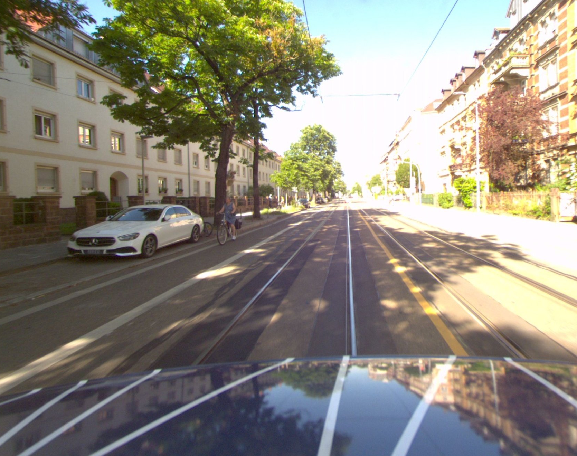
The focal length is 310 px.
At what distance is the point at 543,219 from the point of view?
13237mm

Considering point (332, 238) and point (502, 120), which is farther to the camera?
point (502, 120)

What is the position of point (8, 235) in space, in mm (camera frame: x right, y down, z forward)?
(-8324, 130, 11528)

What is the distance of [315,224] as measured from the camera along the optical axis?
18.7m

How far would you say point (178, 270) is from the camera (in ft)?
27.7

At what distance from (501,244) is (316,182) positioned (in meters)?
49.9

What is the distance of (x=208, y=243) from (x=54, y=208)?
530 cm

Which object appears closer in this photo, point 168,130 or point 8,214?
point 8,214

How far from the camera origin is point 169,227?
10.7m

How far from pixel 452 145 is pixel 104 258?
1669 inches

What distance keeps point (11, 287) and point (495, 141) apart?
851 inches

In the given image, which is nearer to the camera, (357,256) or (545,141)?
(357,256)

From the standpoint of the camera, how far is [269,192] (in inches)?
2018

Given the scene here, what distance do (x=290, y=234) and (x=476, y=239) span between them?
7.81 metres

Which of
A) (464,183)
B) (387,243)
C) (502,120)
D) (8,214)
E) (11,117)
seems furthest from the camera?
(464,183)

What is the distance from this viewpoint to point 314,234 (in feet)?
44.9

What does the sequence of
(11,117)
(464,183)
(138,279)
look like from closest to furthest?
(138,279), (11,117), (464,183)

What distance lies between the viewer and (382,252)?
8.59 m

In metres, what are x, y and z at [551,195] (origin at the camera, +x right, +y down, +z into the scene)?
(12.02, -1.40, 12.32)

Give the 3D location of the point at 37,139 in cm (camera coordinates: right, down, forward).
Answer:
(-1293, -483, 1914)

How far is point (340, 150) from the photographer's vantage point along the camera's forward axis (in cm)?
5700

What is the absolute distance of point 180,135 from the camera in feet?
50.9

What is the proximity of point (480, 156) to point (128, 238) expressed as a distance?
79.0ft
